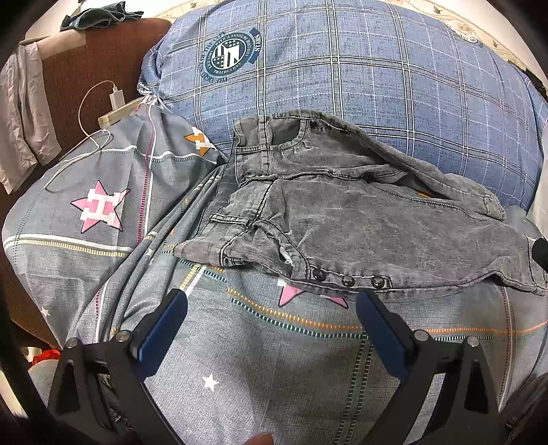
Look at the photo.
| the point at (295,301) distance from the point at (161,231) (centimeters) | 22.1 |
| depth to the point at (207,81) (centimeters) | 39.1 |
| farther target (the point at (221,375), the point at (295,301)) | point at (295,301) |
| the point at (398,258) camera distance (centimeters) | 20.0 |
